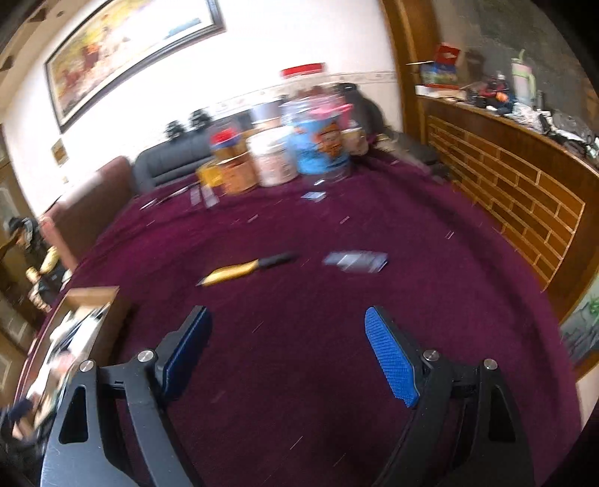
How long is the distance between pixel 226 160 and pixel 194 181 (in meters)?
0.262

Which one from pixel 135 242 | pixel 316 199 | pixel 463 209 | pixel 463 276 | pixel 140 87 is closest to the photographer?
pixel 463 276

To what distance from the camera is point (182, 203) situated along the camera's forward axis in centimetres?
52.1

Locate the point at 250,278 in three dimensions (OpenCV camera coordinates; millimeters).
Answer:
(-45, 39, 274)

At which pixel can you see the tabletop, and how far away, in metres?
[337,300], 0.222 metres

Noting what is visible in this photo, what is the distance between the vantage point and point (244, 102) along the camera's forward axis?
136.9 cm

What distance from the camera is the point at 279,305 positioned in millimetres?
234

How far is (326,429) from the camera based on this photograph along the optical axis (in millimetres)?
130

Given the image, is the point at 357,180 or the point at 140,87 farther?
the point at 140,87

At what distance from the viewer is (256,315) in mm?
230

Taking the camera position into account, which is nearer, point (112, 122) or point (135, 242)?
point (135, 242)

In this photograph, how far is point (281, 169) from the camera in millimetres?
445

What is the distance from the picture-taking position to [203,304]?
0.256m

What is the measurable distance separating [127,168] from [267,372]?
1.941 meters

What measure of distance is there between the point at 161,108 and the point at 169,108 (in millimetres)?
67

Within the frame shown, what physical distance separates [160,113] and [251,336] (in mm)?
1819

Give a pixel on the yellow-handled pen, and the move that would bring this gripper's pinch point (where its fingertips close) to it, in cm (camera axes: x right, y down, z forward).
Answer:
(245, 271), offset (-5.2, -0.6, 14.9)

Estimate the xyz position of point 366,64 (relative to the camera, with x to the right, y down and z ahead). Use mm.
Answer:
(560, -1285, 1198)

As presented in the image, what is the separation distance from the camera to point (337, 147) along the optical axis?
1.243ft
